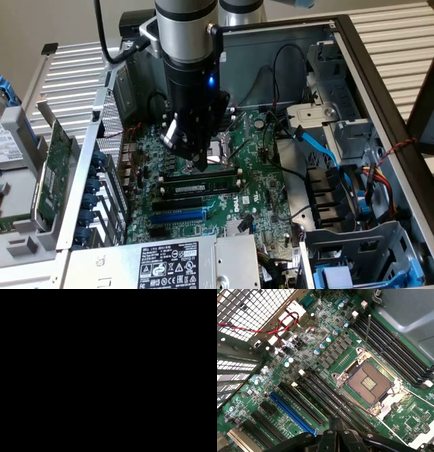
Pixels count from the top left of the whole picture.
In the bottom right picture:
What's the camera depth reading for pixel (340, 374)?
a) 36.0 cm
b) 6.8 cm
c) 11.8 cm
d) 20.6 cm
d) 20.6 cm
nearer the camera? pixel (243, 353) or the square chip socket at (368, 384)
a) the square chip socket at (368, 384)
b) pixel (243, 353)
b) pixel (243, 353)
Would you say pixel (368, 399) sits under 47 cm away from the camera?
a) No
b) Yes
b) Yes
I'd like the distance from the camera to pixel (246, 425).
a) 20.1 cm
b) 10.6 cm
a) 20.1 cm
